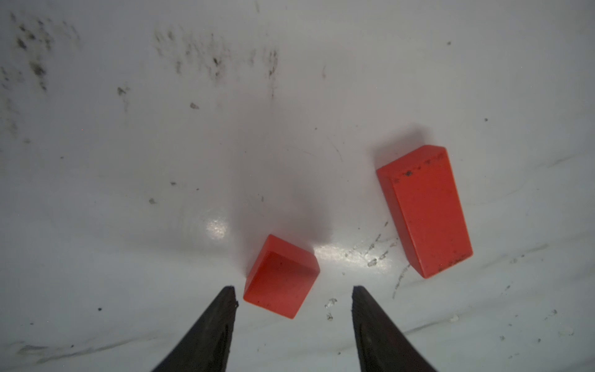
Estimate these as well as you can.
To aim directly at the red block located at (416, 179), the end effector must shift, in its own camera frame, up.
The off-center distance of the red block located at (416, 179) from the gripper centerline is 57 mm to the right.
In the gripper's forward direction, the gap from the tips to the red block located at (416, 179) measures 25 mm.
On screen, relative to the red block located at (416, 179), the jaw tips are lower.
